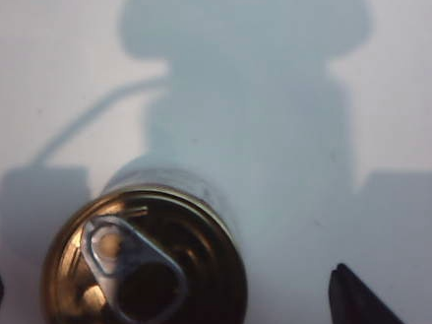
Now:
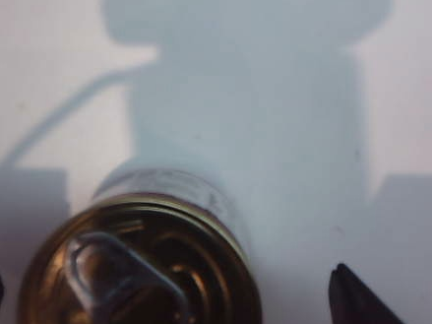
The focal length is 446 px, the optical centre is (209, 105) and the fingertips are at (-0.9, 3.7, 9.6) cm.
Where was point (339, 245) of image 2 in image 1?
[321, 238]
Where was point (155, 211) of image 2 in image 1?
[158, 198]
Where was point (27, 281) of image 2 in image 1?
[49, 258]
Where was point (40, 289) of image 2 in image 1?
[60, 265]
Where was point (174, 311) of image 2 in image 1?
[173, 284]
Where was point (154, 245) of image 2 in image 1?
[158, 228]
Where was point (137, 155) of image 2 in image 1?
[145, 155]
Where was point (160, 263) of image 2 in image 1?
[161, 243]
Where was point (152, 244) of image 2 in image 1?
[155, 228]
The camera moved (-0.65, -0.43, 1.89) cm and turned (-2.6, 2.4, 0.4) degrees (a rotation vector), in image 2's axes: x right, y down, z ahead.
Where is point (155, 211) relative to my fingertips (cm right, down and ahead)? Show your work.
Match in image 1: (158, 198)
Lens distortion: small
Without the rotation = (158, 198) rotated by (2.6, -2.4, -0.4) degrees = (140, 178)
Parallax in y = 178 - 211 = -33 px
Pixels from centre = 178 - 105 = 73 px
Depth = (focal length * move down - pixels from centre * move ahead) / parallax = (446 * (-0.43) - 73 * 1.89) / (-33) = (-191.78 - 137.97) / (-33) = -329.75 / (-33) = 10.0 cm
Right of the camera = (x - centre x) * depth / focal length = (155 - 209) * 10.0 / 446 = -1.2 cm
Down from the camera = (y - centre y) * depth / focal length = (211 - 105) * 10.0 / 446 = 2.4 cm
Offset = (right, down, depth) - fingertips = (-1.2, 2.4, 10.0) - (-0.9, 3.7, 9.6) = (-0.3, -1.3, 0.4) cm
Between the fingers? maybe
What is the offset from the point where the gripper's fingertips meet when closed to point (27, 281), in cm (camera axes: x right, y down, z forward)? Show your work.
Match in image 1: (49, 258)
Lens distortion: small
Without the rotation = (49, 258) rotated by (2.6, -2.4, -0.4) degrees = (31, 239)
Parallax in y = 239 - 281 = -42 px
Pixels from centre = 239 - 105 = 134 px
Depth = (focal length * move down - pixels from centre * move ahead) / parallax = (446 * (-0.43) - 134 * 1.89) / (-42) = (-191.78 - 253.26) / (-42) = -445.04 / (-42) = 10.6 cm
Right of the camera = (x - centre x) * depth / focal length = (27 - 209) * 10.6 / 446 = -4.3 cm
Down from the camera = (y - centre y) * depth / focal length = (281 - 105) * 10.6 / 446 = 4.2 cm
Offset = (right, down, depth) - fingertips = (-4.3, 4.2, 10.6) - (-0.9, 3.7, 9.6) = (-3.4, 0.5, 1.0) cm
Between the fingers? maybe
